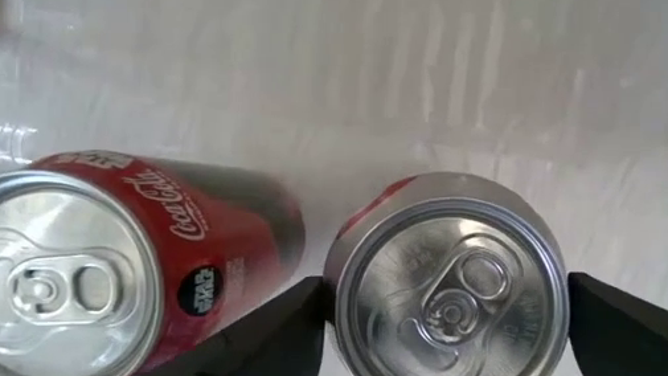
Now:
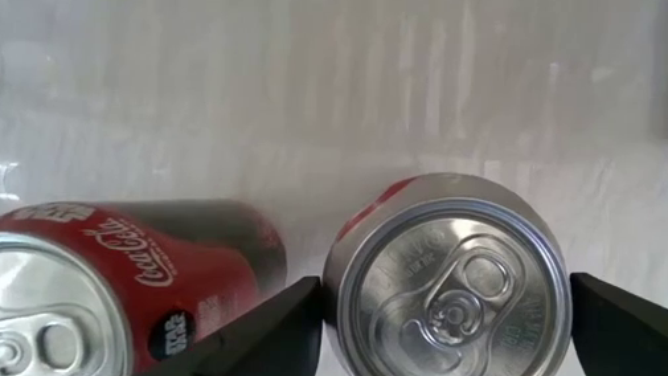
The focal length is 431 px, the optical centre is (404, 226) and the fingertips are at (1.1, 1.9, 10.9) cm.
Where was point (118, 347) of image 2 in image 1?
[149, 295]
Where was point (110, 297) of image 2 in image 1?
[148, 246]
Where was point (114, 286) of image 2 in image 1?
[151, 235]
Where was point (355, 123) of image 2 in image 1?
[379, 109]
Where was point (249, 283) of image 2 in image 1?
[271, 251]
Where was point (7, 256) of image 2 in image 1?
[49, 196]
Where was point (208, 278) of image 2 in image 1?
[235, 239]
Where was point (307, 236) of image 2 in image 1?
[326, 215]
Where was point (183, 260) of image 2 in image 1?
[214, 218]
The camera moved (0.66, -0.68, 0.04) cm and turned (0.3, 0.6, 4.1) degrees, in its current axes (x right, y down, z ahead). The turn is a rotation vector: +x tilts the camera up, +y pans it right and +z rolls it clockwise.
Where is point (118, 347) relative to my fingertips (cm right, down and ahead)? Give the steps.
Match in image 1: (149, 295)
Lens distortion: small
With the camera's turn undone = (149, 295) rotated by (-0.3, -0.6, -4.1) degrees = (148, 316)
Parallax in y = 316 - 347 = -31 px
Pixels from centre = 316 - 226 = 90 px
Depth = (focal length × move down - pixels from centre × move ahead) / parallax = (431 × (-0.68) - 90 × 0.04) / (-31) = (-293.08 - 3.6) / (-31) = -296.68 / (-31) = 9.6 cm
Right of the camera = (x - centre x) × depth / focal length = (118 - 404) × 9.6 / 431 = -6.4 cm
Down from the camera = (y - centre y) × depth / focal length = (347 - 226) × 9.6 / 431 = 2.7 cm
Offset = (right, down, depth) - fingertips = (-6.4, 2.7, 9.6) - (1.1, 1.9, 10.9) = (-7.5, 0.8, -1.3) cm
Would the fingertips close on that exact spot? no
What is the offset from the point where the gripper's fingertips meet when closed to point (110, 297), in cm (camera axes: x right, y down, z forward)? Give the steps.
Match in image 1: (148, 246)
Lens distortion: small
With the camera's turn undone = (148, 246) rotated by (-0.3, -0.6, -4.1) degrees = (144, 267)
Parallax in x = 144 - 110 = 34 px
Pixels from centre = 144 - 404 = -260 px
Depth = (focal length × move right - pixels from centre × move ahead) / parallax = (431 × 0.66 - (-260) × 0.04) / 34 = (284.46 - (-10.4)) / 34 = 294.86 / 34 = 8.7 cm
Right of the camera = (x - centre x) × depth / focal length = (110 - 404) × 8.7 / 431 = -5.9 cm
Down from the camera = (y - centre y) × depth / focal length = (297 - 226) × 8.7 / 431 = 1.4 cm
Offset = (right, down, depth) - fingertips = (-5.9, 1.4, 8.7) - (1.1, 1.9, 10.9) = (-7.0, -0.5, -2.2) cm
Would the fingertips close on that exact spot? no
